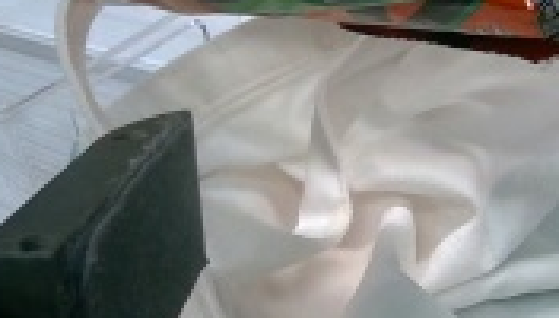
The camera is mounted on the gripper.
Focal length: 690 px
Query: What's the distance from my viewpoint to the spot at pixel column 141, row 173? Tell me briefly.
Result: 0.088 metres from the camera.
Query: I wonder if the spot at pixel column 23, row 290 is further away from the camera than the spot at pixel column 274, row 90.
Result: No.
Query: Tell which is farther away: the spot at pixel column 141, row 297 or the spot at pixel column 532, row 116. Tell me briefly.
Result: It would be the spot at pixel column 532, row 116.
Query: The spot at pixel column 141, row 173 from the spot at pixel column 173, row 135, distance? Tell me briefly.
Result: ~0.010 metres
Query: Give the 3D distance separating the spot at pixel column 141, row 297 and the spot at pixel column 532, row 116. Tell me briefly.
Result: Close to 0.198 metres.
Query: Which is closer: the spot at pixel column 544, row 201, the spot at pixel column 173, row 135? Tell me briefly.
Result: Going with the spot at pixel column 173, row 135.
